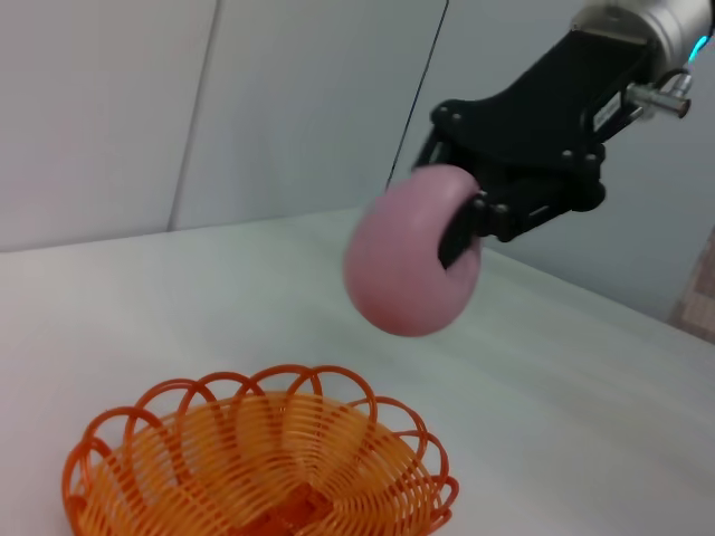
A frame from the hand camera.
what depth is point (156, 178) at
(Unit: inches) 22.0 in.
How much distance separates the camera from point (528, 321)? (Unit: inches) 26.0 in.
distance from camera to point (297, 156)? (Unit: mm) 717 mm.
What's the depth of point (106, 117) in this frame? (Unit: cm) 49.1 cm.
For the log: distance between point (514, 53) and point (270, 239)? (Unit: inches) 16.0 in.
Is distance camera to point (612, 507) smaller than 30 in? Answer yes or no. Yes.
